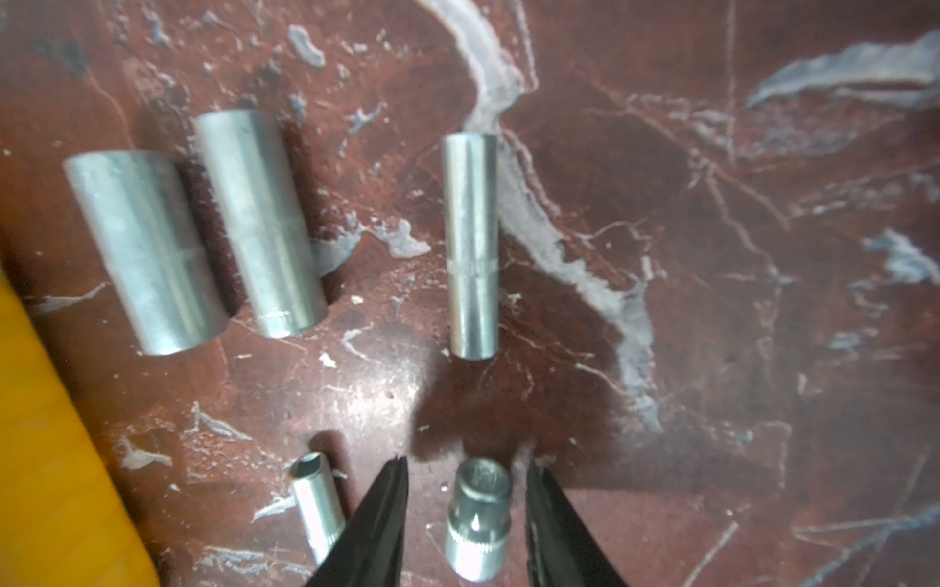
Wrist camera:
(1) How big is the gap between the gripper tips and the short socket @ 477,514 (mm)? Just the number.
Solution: 9
